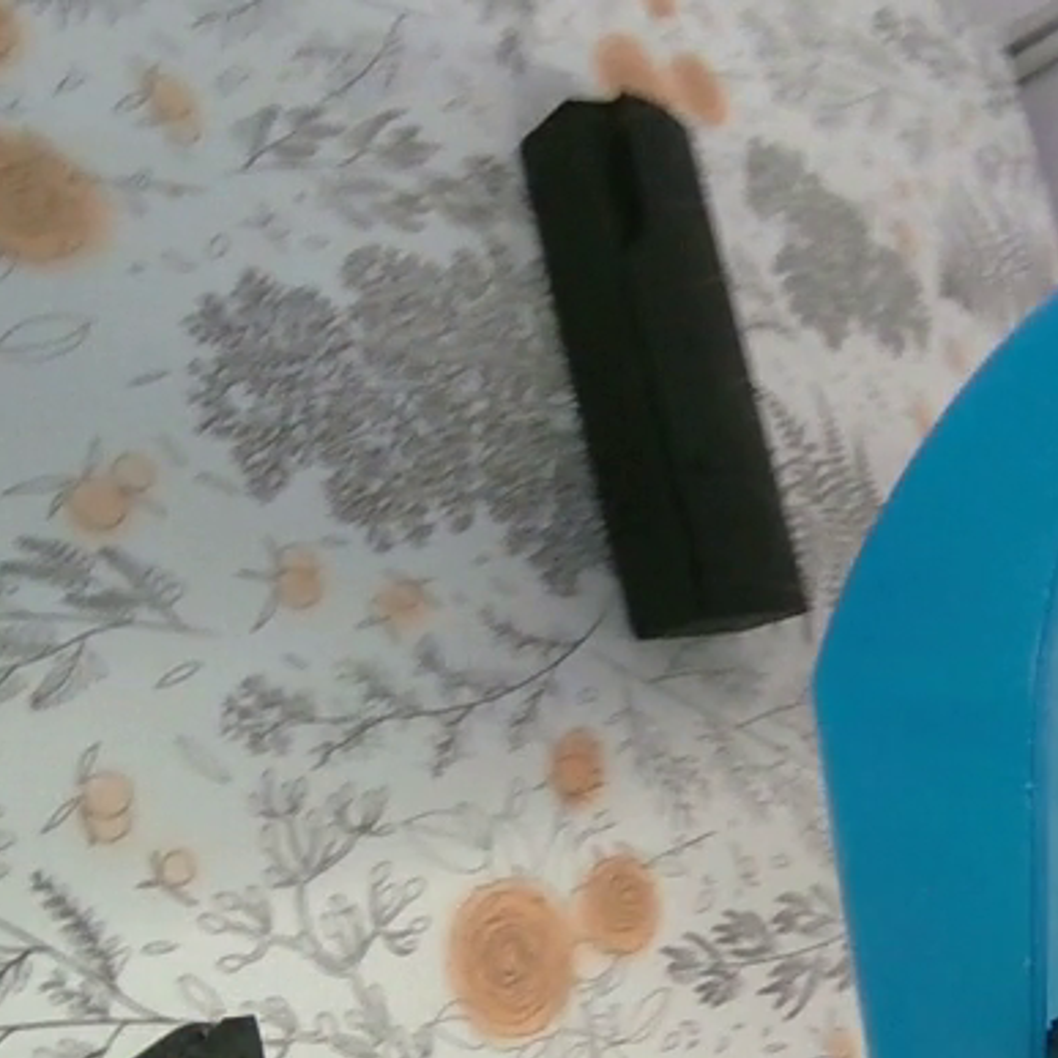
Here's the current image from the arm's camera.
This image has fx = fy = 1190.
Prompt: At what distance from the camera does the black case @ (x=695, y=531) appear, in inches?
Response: The camera is 13 in from the black case @ (x=695, y=531).

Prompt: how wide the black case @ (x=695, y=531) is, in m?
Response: Maybe 0.05 m.

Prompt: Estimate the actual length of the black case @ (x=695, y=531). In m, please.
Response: It's 0.16 m long.

